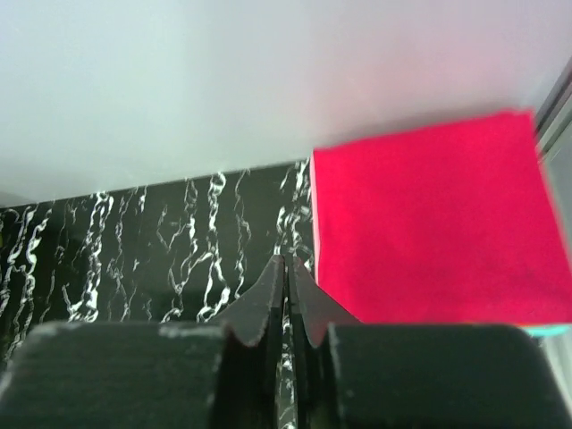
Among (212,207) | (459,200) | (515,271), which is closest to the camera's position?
(515,271)

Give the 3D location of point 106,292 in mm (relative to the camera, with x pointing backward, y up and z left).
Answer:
(-519, -111, 273)

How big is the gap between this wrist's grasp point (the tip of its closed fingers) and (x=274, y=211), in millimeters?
335

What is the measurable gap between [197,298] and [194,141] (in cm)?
20.8

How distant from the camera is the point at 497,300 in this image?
0.997ft

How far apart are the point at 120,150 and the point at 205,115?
15.0 centimetres

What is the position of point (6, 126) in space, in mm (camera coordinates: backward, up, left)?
(-414, 110, 339)

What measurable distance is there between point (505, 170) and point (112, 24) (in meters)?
0.385

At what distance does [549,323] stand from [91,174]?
598 mm

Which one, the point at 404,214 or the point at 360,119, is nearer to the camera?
the point at 404,214

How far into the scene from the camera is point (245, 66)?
333mm

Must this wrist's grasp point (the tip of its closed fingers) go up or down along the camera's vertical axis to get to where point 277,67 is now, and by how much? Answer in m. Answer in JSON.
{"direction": "up", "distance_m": 0.164}

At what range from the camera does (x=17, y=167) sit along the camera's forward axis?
1.667ft

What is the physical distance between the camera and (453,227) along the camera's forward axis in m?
0.336

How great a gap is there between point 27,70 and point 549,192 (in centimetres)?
51.0

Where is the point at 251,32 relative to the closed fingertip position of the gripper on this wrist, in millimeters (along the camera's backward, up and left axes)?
(-147, 178, 31)

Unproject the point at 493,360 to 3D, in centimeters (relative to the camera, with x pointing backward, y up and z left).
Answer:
(-3.2, -1.3, -1.9)

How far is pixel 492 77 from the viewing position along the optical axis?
347 millimetres

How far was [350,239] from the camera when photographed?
0.364m

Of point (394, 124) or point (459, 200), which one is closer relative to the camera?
point (459, 200)

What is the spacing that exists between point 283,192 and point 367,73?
0.655 feet

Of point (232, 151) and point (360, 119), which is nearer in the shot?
point (360, 119)

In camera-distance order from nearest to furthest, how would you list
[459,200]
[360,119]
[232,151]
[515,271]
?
[515,271], [459,200], [360,119], [232,151]

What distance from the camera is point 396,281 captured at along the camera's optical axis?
1.089 ft

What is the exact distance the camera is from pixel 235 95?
0.370 m

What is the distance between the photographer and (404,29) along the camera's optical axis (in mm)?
294

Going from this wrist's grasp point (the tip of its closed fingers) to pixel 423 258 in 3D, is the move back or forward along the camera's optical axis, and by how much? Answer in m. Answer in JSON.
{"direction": "forward", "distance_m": 0.183}
